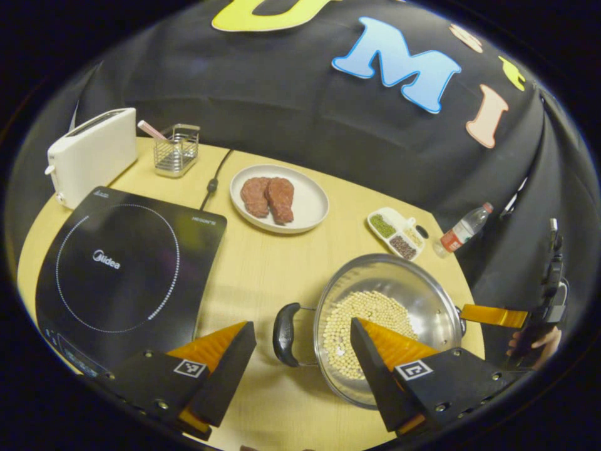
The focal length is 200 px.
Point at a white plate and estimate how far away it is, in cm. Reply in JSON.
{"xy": [309, 202], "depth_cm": 45.0}
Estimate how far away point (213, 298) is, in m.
0.243
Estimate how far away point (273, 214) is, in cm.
39.3
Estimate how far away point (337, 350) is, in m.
0.230
